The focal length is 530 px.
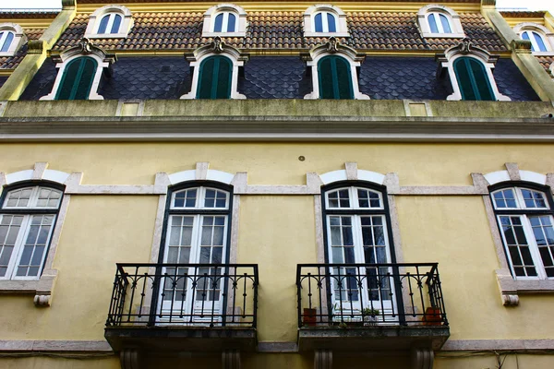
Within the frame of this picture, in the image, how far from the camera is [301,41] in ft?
46.1

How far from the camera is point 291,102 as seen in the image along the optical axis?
11.1 meters

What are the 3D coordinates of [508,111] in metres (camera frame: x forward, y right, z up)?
(11.03, 4.80, 1.52)

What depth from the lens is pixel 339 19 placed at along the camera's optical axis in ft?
48.1

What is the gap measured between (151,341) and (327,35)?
374 inches

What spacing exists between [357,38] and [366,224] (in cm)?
654

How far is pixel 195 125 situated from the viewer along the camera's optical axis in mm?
10594

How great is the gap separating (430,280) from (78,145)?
7142 mm

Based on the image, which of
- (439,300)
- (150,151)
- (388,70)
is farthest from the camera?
(388,70)

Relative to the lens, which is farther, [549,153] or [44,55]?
[44,55]

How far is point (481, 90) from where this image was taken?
39.1ft

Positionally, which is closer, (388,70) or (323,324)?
(323,324)

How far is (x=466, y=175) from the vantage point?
400 inches

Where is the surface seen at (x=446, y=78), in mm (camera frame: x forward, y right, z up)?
(12398, 3954, 2467)

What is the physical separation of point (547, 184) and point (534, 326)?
292cm

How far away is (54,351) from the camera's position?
26.9 feet

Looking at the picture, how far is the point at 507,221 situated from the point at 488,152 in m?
1.56

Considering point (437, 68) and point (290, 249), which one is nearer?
point (290, 249)

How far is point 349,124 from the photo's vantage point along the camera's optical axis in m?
10.6

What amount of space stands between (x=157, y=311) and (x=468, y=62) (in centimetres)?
897

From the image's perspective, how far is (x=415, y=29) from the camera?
14.7 m

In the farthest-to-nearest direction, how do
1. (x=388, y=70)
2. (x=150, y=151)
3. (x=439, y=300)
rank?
(x=388, y=70)
(x=150, y=151)
(x=439, y=300)

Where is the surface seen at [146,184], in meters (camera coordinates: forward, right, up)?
(10.02, -2.46, 0.01)
